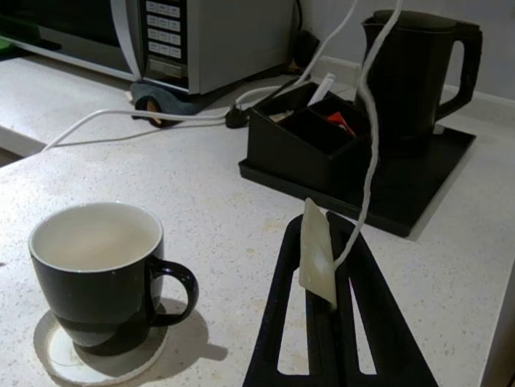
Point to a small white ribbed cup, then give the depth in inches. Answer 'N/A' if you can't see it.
N/A
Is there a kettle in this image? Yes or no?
Yes.
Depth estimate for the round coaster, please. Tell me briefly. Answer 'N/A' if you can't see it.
The round coaster lies at roughly 14.7 in from the camera.
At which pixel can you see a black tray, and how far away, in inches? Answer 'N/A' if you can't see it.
<432, 158>, 27.9 in
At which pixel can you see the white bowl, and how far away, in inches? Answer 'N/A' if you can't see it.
N/A
